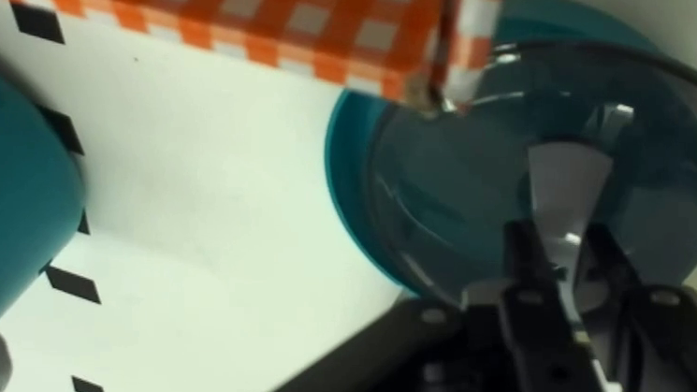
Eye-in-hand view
Q1. For the log: distance between the point at x=505, y=53 and the black lid near x=666, y=152 (millimeters)? Leave out the unit.
A1. 46

Q2. For the log: distance between the point at x=121, y=210 and the point at x=137, y=240 (millimeters)? Leave out the unit.
A2. 18

Q3. For the log: distance between the point at x=333, y=131 and the point at x=165, y=182 (millimeters)? Leave out the unit.
A3. 102

Q4. For the log: distance between the point at x=588, y=326 and the point at x=223, y=36 (millimeters)? Leave out the unit.
A4. 98

